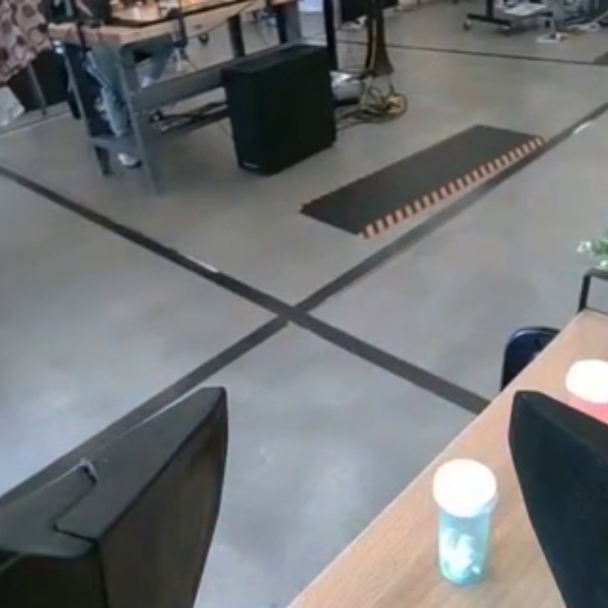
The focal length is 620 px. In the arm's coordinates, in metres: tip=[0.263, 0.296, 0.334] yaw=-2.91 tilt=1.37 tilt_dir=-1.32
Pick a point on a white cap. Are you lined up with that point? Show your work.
White cap: pixel (466, 487)
Spot straight below the gripper: below the image
Gap right in the image ≈ 0.037 m
Gap up in the image ≈ 0.107 m
Image right, in the arm's axes = (cos(yaw), sin(yaw)) = (cos(-2.91), sin(-2.91)) = (-0.973, -0.230)
Image up, in the arm's axes = (-sin(yaw), cos(yaw)) = (0.230, -0.973)
Move = gap right * image right + gap up * image up = 0.037 * (-0.973, -0.230) + 0.107 * (0.230, -0.973) = (-0.011, -0.113) m
Goal = tip + move = (0.263, 0.296) + (-0.011, -0.113) = (0.252, 0.183) m
Distance to move = sqrt((-0.011)^2 + (-0.113)^2) = 0.114 m
Lined up (within 0.02 m)? 0.114 >= 0.02, so no
